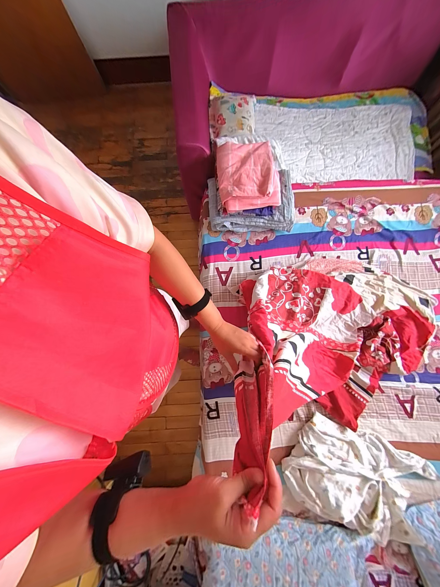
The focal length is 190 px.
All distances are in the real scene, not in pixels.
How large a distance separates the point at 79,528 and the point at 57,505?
12.0cm

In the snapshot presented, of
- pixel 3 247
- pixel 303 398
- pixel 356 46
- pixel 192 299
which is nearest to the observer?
pixel 3 247

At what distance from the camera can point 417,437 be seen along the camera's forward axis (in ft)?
2.808

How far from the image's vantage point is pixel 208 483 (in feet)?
0.789

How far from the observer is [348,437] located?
831 mm

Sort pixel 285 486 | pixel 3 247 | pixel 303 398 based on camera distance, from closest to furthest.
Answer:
1. pixel 3 247
2. pixel 303 398
3. pixel 285 486

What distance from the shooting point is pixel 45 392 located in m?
0.159

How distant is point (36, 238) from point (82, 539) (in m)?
0.362

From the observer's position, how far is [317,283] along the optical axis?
90.3 centimetres

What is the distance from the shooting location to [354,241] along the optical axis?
1026mm

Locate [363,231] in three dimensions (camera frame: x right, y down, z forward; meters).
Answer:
(0.770, -0.334, 1.032)

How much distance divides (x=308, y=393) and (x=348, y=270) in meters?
0.633

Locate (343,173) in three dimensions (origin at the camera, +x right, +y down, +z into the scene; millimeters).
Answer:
(765, -746, 1196)

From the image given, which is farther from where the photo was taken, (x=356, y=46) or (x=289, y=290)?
(x=356, y=46)

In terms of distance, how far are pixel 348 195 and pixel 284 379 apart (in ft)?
3.628

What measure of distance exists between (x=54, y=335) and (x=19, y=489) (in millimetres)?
118

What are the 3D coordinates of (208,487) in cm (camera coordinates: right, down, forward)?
(-1.4, 23.9, 23.8)

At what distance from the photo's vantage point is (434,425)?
2.831 feet

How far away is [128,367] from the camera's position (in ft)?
0.732

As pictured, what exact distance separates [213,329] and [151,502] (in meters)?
0.288

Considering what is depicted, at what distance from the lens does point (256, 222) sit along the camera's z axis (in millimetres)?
1002

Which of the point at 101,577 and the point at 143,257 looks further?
the point at 101,577

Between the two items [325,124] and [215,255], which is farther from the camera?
[325,124]
